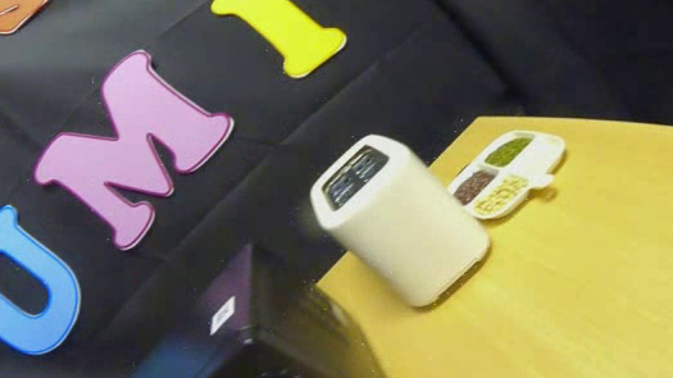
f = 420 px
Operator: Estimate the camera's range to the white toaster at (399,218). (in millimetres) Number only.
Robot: 409
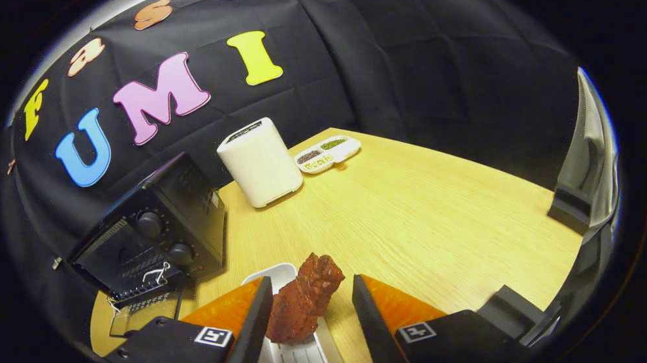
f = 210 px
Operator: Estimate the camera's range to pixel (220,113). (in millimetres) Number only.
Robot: 724
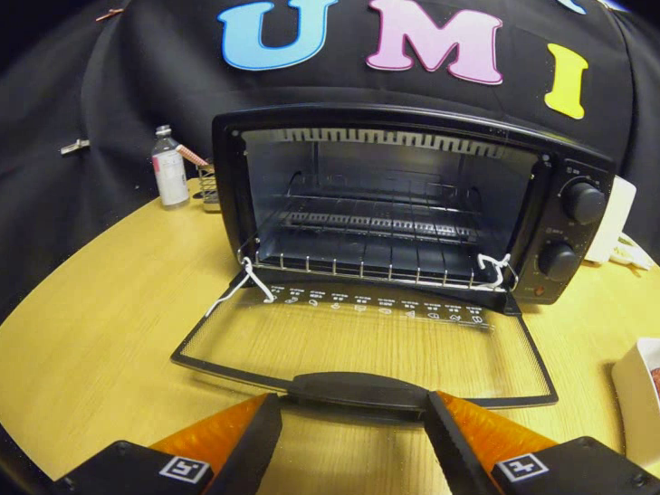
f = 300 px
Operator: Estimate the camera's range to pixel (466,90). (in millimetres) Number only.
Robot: 615
